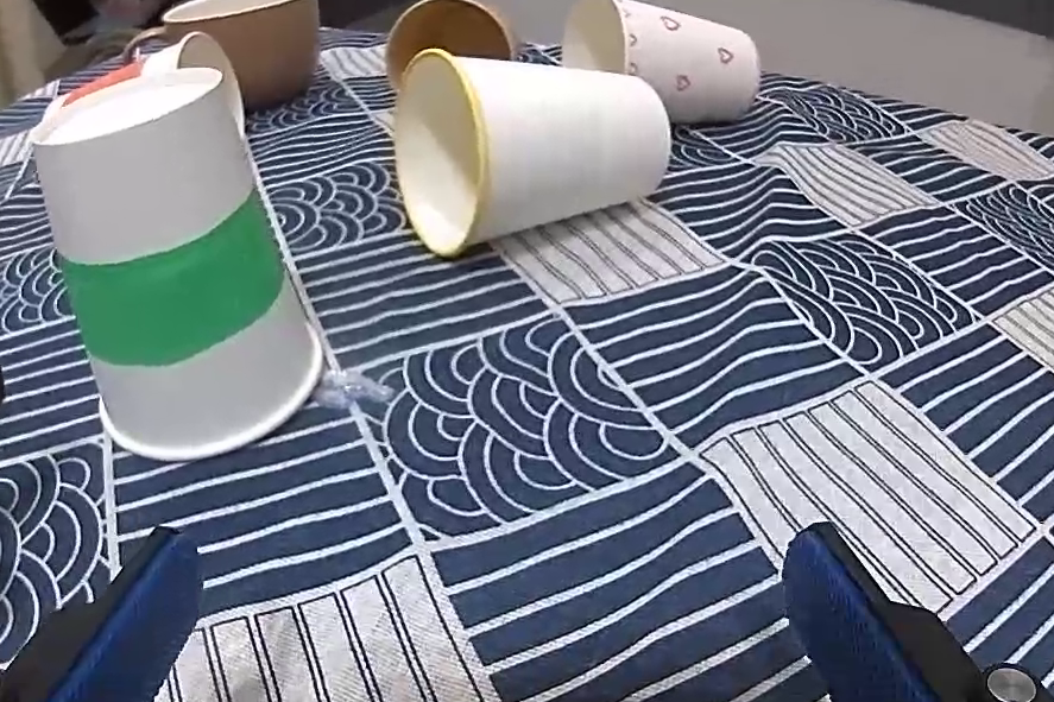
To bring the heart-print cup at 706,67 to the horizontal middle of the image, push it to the left.
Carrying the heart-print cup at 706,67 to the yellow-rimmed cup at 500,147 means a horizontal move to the left in the frame.
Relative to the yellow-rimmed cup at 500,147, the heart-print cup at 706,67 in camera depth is farther.
